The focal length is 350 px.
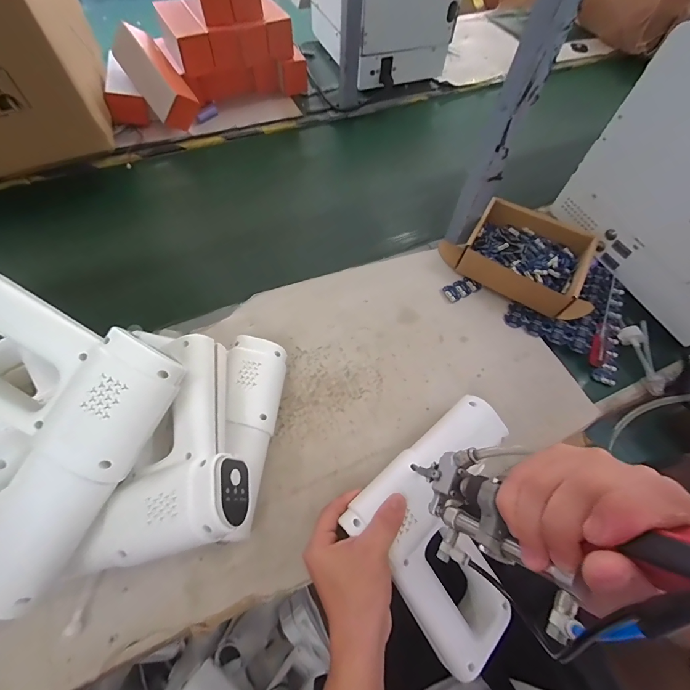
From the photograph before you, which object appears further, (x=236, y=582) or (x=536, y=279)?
(x=536, y=279)

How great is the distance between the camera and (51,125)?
54.0 centimetres

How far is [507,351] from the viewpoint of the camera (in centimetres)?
49.3

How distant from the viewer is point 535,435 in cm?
43.3

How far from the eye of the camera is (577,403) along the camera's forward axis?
0.451 m

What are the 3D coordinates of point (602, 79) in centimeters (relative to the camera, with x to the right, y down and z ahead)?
(76.4, -79.0, 104.5)

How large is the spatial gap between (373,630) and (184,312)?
0.799 meters

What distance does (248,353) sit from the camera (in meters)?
0.404

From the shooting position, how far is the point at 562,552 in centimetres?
18.4

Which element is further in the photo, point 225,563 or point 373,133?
point 373,133

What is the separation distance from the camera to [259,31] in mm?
679

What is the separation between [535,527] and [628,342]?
0.446 meters

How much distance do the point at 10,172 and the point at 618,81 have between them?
1.473 meters

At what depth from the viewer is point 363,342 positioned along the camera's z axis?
494 millimetres

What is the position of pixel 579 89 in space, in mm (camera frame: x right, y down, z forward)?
(743, -811, 1115)

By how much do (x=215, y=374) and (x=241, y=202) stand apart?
60.6cm

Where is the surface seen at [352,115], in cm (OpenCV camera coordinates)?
(1.5, -49.3, 75.6)

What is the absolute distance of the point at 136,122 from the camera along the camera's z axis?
0.692m

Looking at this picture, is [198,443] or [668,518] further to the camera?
[198,443]

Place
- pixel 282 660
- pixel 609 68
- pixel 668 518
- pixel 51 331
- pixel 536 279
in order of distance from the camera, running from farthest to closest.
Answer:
pixel 609 68 > pixel 282 660 > pixel 536 279 > pixel 51 331 > pixel 668 518

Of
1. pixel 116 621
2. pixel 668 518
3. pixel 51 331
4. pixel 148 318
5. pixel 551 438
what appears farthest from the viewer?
pixel 148 318

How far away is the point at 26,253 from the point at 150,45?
457 millimetres

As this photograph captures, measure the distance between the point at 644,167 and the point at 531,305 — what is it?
0.225 metres
